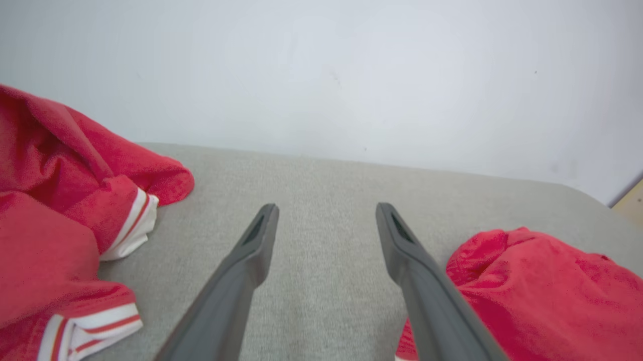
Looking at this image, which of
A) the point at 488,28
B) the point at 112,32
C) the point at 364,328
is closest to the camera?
the point at 364,328

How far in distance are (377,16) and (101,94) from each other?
2.046 feet

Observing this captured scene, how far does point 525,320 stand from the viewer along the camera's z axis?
147 mm

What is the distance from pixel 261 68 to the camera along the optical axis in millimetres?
536

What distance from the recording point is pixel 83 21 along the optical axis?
1.427 feet

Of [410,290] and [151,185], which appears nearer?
[410,290]

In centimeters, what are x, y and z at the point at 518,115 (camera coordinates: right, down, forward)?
(57.6, -23.0, 70.2)

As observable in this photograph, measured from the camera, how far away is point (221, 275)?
7.0 cm

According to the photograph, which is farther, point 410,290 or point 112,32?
point 112,32

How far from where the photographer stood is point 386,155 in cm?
72.3

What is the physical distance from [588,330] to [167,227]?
0.350m

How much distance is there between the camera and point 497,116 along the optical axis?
69.6 centimetres

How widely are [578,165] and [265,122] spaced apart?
3.669 ft

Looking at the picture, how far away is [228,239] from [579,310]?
29.2 cm

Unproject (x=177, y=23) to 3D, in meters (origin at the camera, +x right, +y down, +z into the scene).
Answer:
(-0.286, -0.335, 0.464)

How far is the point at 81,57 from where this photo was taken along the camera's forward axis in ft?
1.541

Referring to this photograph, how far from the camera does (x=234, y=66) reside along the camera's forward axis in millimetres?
525

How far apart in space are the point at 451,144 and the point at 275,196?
64.6 centimetres

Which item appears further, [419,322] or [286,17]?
[286,17]

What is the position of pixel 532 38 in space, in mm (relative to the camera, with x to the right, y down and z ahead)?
(519, -385, 577)

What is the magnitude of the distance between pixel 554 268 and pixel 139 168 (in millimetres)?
366

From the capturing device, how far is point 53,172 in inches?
6.08

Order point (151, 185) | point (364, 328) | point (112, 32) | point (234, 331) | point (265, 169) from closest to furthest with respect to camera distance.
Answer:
1. point (234, 331)
2. point (364, 328)
3. point (151, 185)
4. point (265, 169)
5. point (112, 32)
